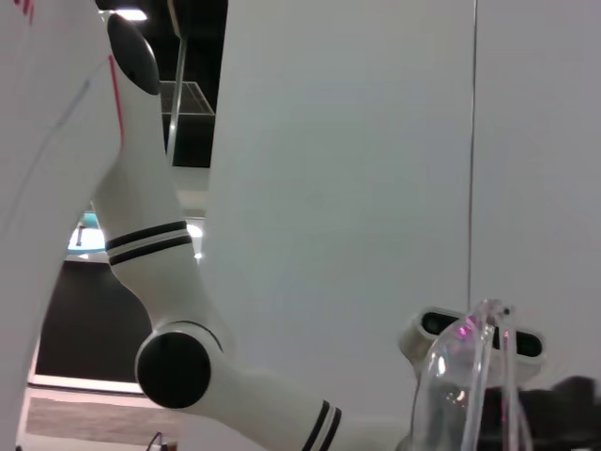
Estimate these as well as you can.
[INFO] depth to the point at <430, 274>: 782 mm
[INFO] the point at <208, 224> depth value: 834 mm
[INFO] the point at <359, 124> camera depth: 835 mm
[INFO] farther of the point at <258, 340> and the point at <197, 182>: the point at <197, 182>
